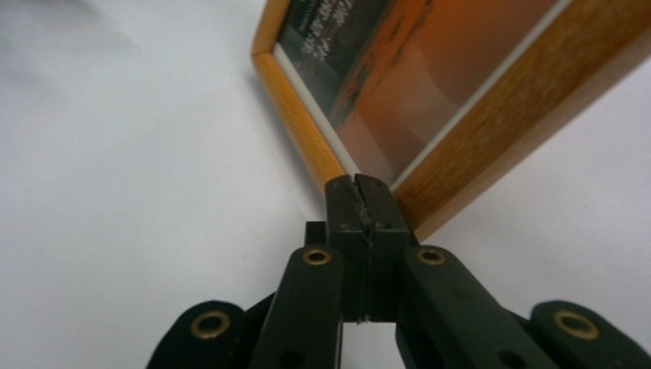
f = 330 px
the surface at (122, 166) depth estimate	0.14 m
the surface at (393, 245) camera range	0.07 m
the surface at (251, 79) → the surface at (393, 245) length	0.13 m
